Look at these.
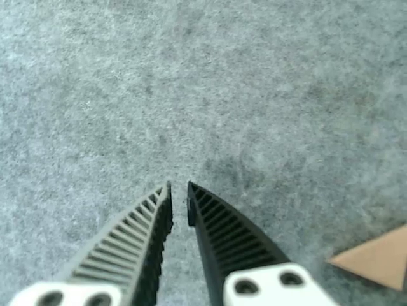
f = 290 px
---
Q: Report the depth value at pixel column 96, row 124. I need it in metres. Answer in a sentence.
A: In camera coordinates, pixel column 96, row 124 has a depth of 0.168 m.
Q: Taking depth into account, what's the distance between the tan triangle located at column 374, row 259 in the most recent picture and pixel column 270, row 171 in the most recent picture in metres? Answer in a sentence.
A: Taking depth into account, the tan triangle located at column 374, row 259 in the most recent picture and pixel column 270, row 171 in the most recent picture are 0.065 m apart.
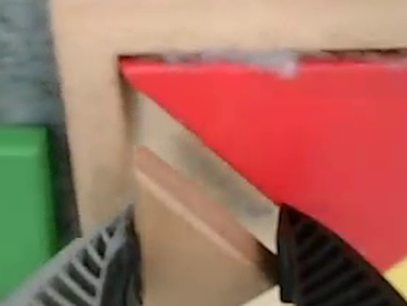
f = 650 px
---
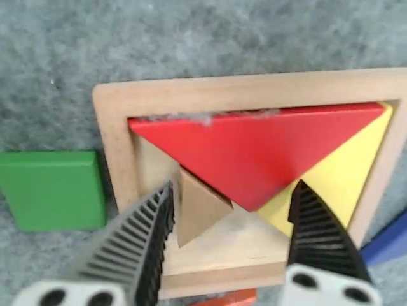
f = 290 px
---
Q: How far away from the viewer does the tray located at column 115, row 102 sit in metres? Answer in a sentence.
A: The distance from the camera to the tray located at column 115, row 102 is 0.114 m.
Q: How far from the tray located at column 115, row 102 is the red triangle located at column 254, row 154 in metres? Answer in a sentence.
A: The estimated distance from the tray located at column 115, row 102 to the red triangle located at column 254, row 154 is 0.065 m.
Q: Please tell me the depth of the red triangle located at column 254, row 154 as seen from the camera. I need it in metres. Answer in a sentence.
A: The red triangle located at column 254, row 154 sits 0.132 m from the camera.
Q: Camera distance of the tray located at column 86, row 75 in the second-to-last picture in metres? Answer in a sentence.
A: The range from the camera to the tray located at column 86, row 75 in the second-to-last picture is 0.133 m.
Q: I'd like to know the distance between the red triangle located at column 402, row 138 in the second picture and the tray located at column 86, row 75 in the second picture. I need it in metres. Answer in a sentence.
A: The red triangle located at column 402, row 138 in the second picture and the tray located at column 86, row 75 in the second picture are 0.069 m apart.
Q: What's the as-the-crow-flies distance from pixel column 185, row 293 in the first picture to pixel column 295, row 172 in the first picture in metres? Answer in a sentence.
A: The vector from pixel column 185, row 293 in the first picture to pixel column 295, row 172 in the first picture has a length of 0.086 m.
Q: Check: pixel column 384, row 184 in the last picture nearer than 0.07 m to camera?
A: No
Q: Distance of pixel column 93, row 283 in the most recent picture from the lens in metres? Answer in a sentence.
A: From where the picture was taken, pixel column 93, row 283 in the most recent picture is about 0.076 m away.
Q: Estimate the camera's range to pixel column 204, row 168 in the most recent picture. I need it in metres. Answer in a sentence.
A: The distance between the lens and pixel column 204, row 168 in the most recent picture is 0.134 m.
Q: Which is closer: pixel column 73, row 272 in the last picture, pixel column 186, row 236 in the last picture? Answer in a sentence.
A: Of pixel column 73, row 272 in the last picture and pixel column 186, row 236 in the last picture, the shallower in depth is pixel column 73, row 272 in the last picture.
